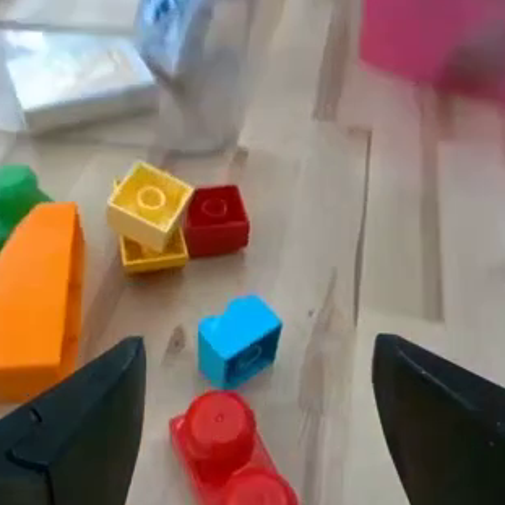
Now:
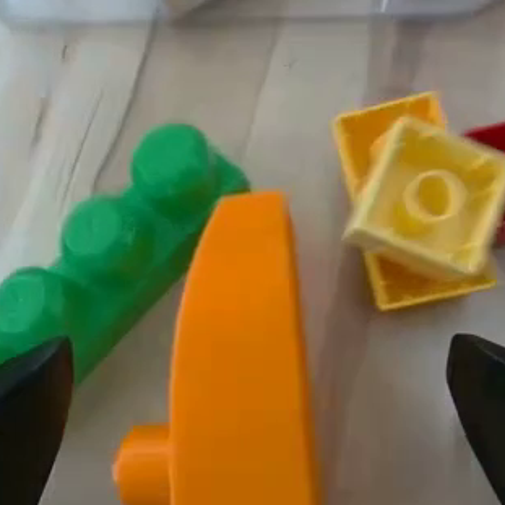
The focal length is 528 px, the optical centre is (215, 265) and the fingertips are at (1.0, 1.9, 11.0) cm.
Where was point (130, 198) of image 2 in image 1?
out of view
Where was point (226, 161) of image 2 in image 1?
[46, 195]
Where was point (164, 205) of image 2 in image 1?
[0, 208]
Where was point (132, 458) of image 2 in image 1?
out of view
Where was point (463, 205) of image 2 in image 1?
[165, 203]
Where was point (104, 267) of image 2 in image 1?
out of view
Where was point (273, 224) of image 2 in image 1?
[66, 216]
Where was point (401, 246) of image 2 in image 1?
[132, 215]
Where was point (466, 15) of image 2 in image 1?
[200, 154]
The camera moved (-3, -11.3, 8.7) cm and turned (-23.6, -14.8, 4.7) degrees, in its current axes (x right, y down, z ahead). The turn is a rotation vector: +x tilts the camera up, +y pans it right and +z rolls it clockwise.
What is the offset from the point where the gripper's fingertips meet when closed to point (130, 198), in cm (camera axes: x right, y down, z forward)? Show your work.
In image 1: out of view, so can't triangulate
Depth ≈ 16.9 cm
Right of the camera = (x - centre x) × depth / focal length = (130 - 215) × 16.9 / 528 = -2.7 cm
Down from the camera = (y - centre y) × depth / focal length = (198 - 265) × 16.9 / 528 = -2.1 cm
Offset = (right, down, depth) - fingertips = (-2.7, -2.1, 16.9) - (1.0, 1.9, 11.0) = (-3.7, -4.0, 5.9) cm
Would closing now pinch that exact spot? no
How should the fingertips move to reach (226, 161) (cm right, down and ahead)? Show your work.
In image 1: (46, 195)
Lens distortion: small
Corrected for the turn = (46, 195) rotated by (23.6, 14.8, -4.7) degrees = (161, -33)
Disparity in y = -33 - 161 = -194 px
Pixels from centre = -33 - 265 = -298 px
Depth = (focal length × move down - pixels from centre × move ahead) / disparity = (528 × (-11.3) - (-298) × 8.7) / (-194) = (-5966.4 - (-2592.6)) / (-194) = -3373.8 / (-194) = 17.4 cm
Right of the camera = (x - centre x) × depth / focal length = (226 - 215) × 17.4 / 528 = 0.4 cm
Down from the camera = (y - centre y) × depth / focal length = (161 - 265) × 17.4 / 528 = -3.4 cm
Offset = (right, down, depth) - fingertips = (0.4, -3.4, 17.4) - (1.0, 1.9, 11.0) = (-0.6, -5.3, 6.4) cm
Would closing now pinch that exact spot? no
